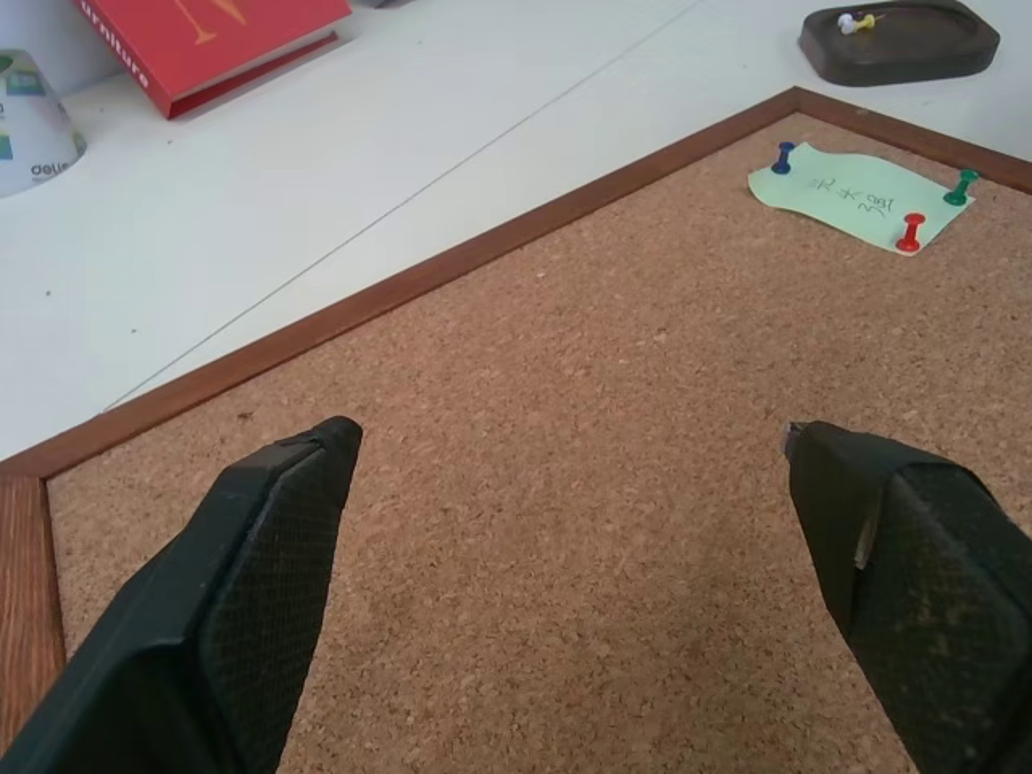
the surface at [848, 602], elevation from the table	8.0 cm.
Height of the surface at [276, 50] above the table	2.2 cm.
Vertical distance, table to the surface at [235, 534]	10.9 cm.
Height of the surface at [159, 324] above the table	0.0 cm.
